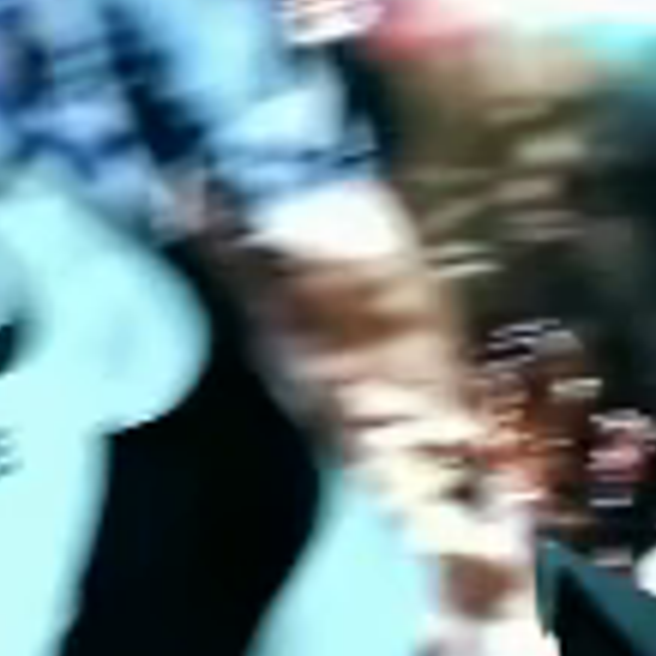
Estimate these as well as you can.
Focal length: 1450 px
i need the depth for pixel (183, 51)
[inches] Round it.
14 in or so.
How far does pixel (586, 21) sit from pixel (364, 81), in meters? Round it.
Best guess: 0.06 m.
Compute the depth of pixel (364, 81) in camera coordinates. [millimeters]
Its depth is about 372 mm.
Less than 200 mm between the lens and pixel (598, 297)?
No.
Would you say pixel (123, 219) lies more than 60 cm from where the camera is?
No.
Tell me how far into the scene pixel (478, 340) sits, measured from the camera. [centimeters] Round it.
The depth is 37 cm.
